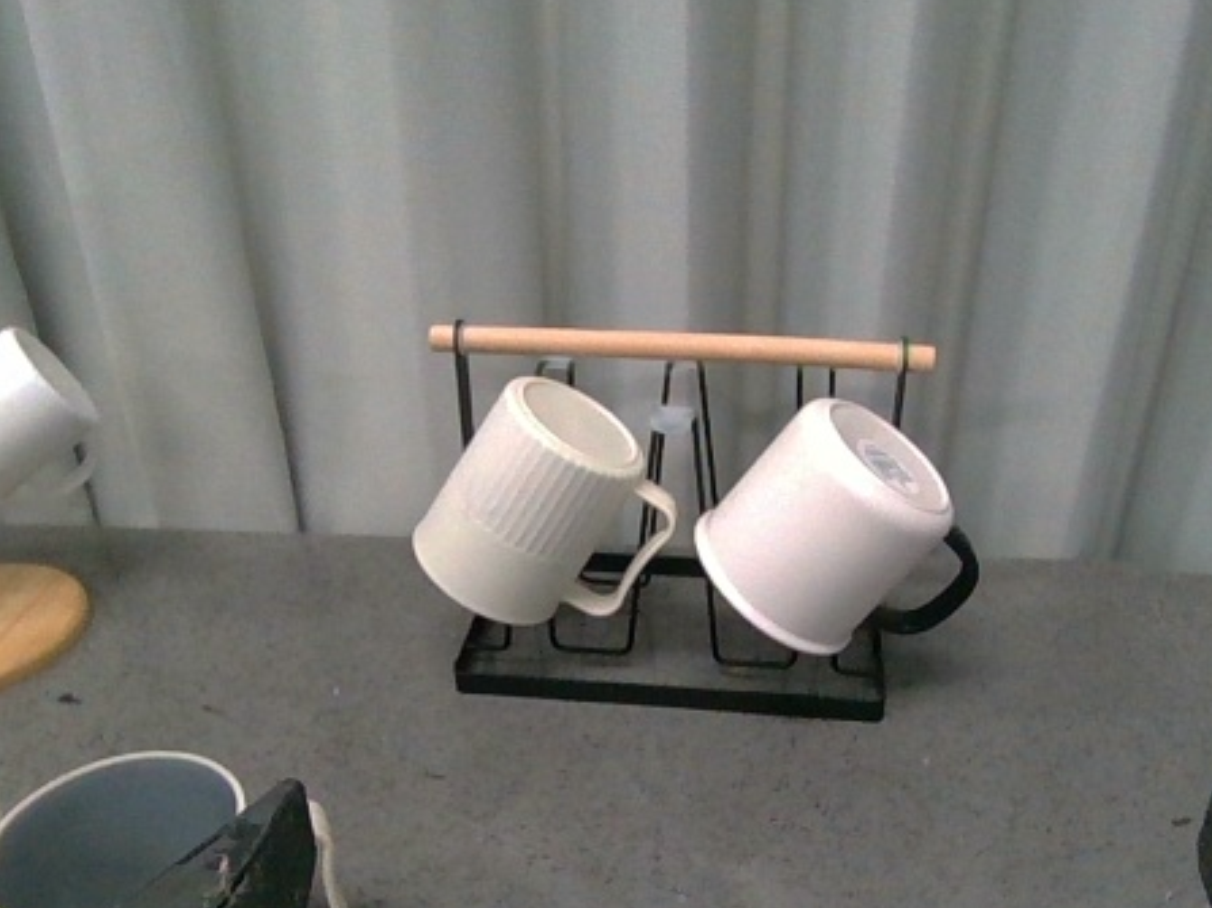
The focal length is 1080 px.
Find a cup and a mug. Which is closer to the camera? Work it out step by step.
Cup: pixel (4, 410), depth ≈ 54.1 cm
Mug: pixel (841, 505), depth ≈ 46.5 cm
Depths: 46.5 < 54.1
Closer to the camera: mug
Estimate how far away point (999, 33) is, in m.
0.58
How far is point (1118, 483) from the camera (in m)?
0.69
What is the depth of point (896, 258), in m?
0.61
